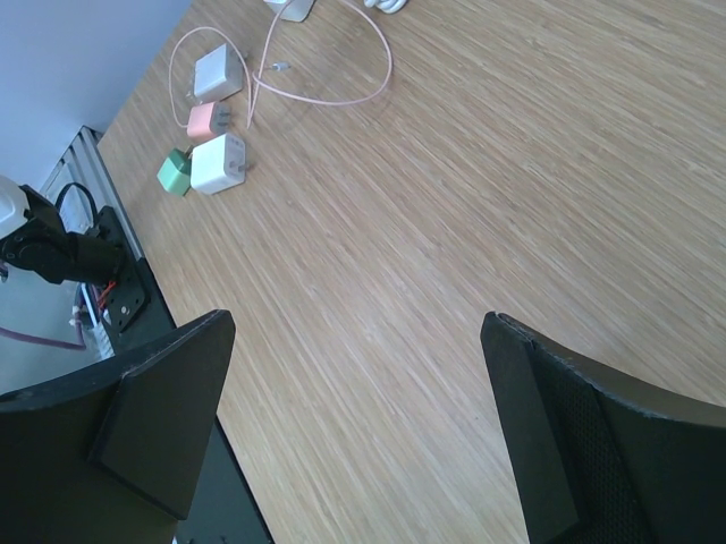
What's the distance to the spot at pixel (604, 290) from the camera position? 29.4 centimetres
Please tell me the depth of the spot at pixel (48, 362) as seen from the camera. 65.6 centimetres
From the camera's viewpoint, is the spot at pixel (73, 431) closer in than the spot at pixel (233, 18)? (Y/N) Y
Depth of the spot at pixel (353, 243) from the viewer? 41.0 centimetres
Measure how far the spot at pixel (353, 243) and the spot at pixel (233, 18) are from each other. 39.3 centimetres
